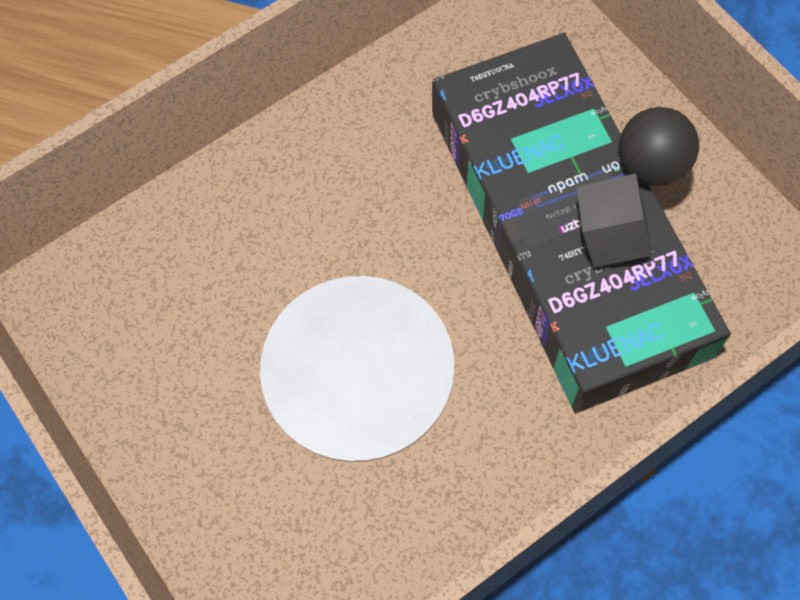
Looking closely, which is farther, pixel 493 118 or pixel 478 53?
pixel 478 53

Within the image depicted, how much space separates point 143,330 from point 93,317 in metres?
0.029

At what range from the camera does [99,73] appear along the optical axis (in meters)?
0.651

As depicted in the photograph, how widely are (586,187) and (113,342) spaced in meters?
0.260

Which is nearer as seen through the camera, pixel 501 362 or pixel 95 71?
pixel 501 362

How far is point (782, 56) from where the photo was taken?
0.640 m

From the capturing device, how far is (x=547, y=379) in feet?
1.859

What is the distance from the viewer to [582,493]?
471mm

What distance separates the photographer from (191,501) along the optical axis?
0.548 metres

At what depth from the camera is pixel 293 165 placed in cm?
62.0

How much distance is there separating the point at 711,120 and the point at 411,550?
29.4 cm

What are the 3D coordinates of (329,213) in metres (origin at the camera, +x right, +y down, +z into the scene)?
(-0.039, -0.048, 0.607)

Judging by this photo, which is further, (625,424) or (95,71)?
(95,71)

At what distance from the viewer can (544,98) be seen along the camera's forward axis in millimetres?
587

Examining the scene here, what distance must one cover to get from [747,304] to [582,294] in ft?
0.328

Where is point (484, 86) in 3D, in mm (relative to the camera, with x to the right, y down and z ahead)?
(46, -115, 591)

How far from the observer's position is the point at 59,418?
1.833ft
